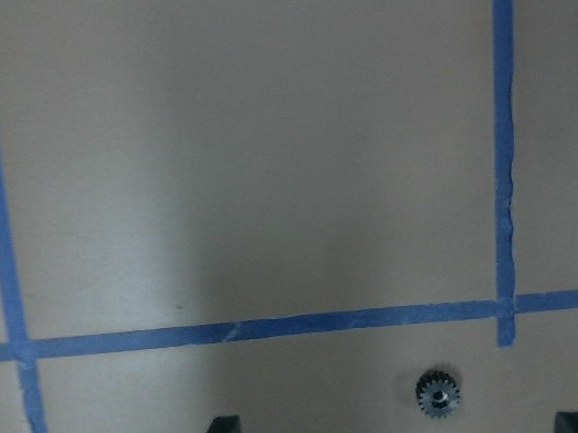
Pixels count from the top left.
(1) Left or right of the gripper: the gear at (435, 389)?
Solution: right
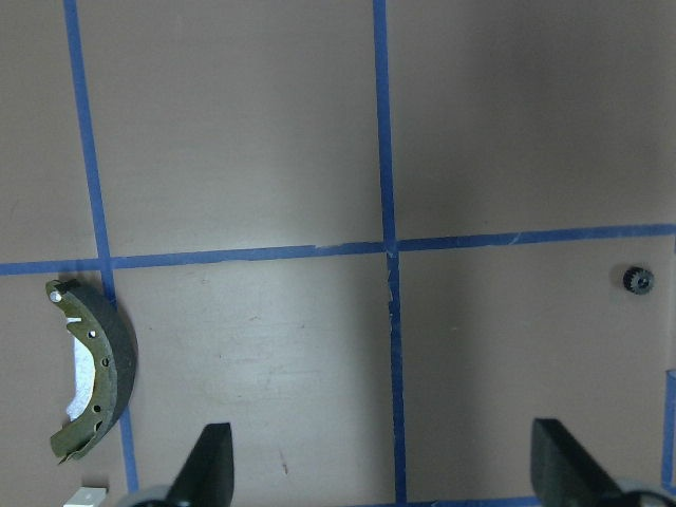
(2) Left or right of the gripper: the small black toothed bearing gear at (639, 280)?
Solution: right
